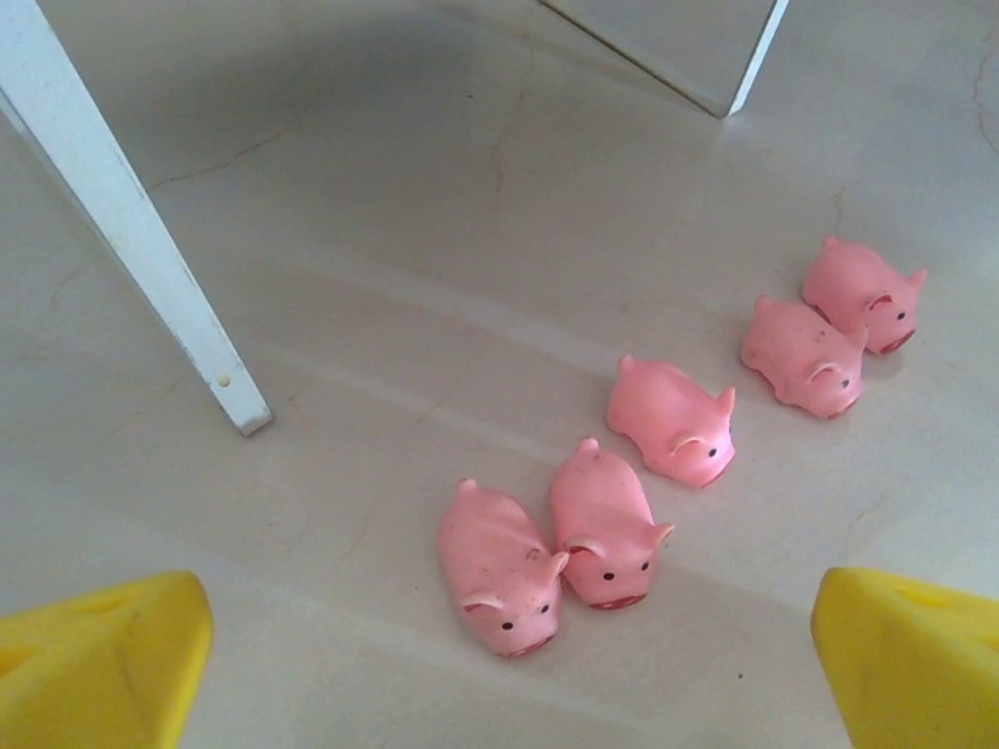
Query: Hooking the white shelf leg @ (50, 105) and towing it rightward across the picture would take it which way, away from the centre or toward the centre?
Result: toward the centre
Query: If a detector's box slid from the white shelf leg @ (50, 105) onto the pink toy @ (851, 284) by mistake, did it slide right or left?
Result: right
Query: With fake shallow focus locked on the nearest part of the scene, which of the pink toy @ (851, 284) or the white shelf leg @ (50, 105) would look crisper?
Result: the white shelf leg
Query: If the camera faces along -z, as in OpenGL, which would have the smaller z coordinate, the pink toy @ (851, 284) or the white shelf leg @ (50, 105)?
Result: the pink toy
Query: Suppose a haze effect is added that grows stronger toward the top of the picture; which of the white shelf leg @ (50, 105) or the pink toy @ (851, 284) looks hazier?
Result: the white shelf leg
